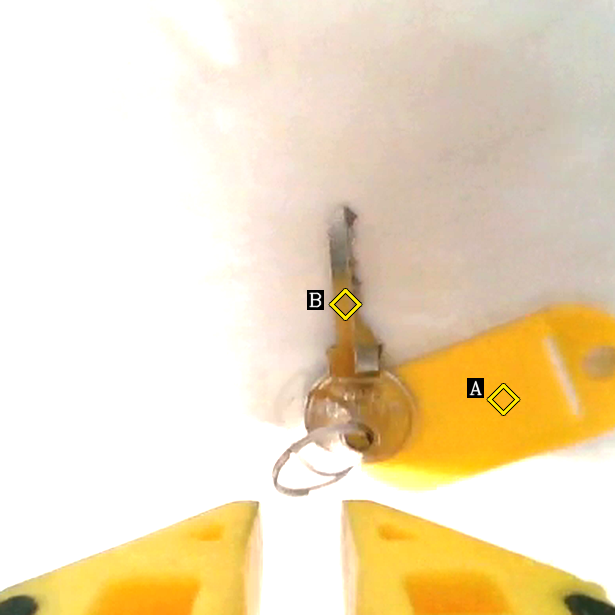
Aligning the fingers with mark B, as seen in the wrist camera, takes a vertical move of 2.8 centimeters up.
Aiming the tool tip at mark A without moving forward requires 3.3 centimeters to the right and 1.4 centimeters up.
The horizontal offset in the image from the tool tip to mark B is 0.7 centimeters to the right.
